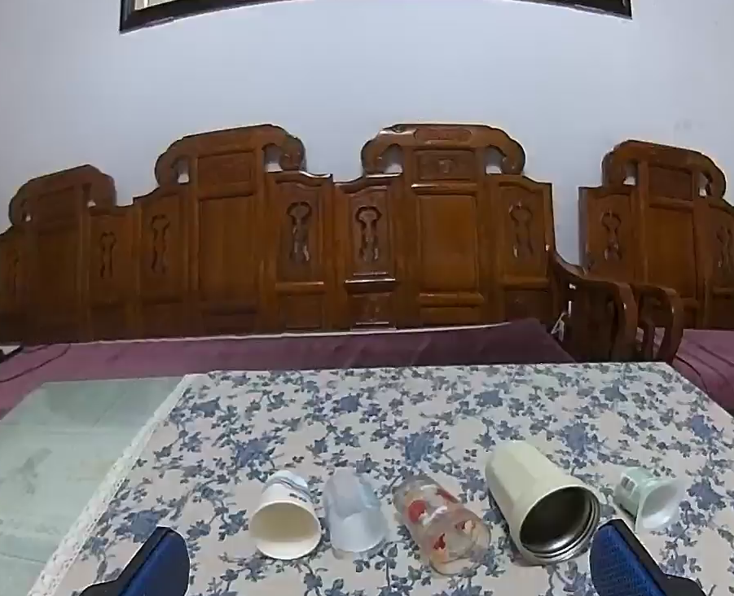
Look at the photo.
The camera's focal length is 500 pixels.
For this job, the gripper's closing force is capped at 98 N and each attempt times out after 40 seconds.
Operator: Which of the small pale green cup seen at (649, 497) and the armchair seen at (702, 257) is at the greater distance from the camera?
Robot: The armchair
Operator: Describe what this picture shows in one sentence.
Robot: Five cups and containers lie in a row on a floral tablecloth, with carved wooden seating against a pale wall behind and parts of a gripper at the bottom edge.
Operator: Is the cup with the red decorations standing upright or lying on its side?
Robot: It is lying on its side.
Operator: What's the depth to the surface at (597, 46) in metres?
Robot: 1.48 m
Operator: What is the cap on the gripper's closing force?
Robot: 98 N
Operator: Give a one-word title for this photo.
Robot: Cups
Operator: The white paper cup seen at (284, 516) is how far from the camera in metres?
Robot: 0.45 m
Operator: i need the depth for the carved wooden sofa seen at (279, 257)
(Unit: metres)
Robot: 1.60 m
